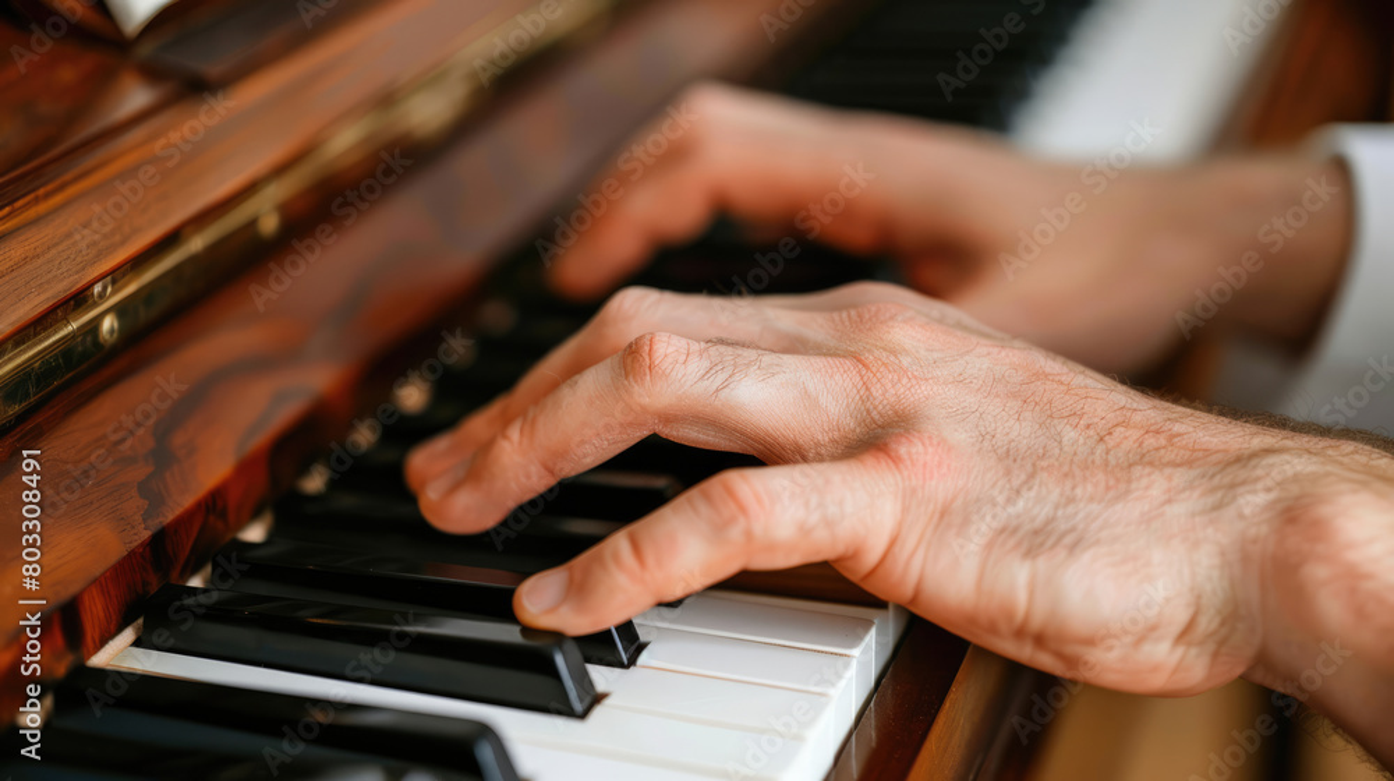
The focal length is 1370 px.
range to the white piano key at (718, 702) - 26.3 centimetres
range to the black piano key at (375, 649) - 27.4 centimetres
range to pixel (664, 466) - 33.0 centimetres
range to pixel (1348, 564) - 26.2 centimetres
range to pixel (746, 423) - 29.0 centimetres
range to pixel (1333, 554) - 26.3 centimetres
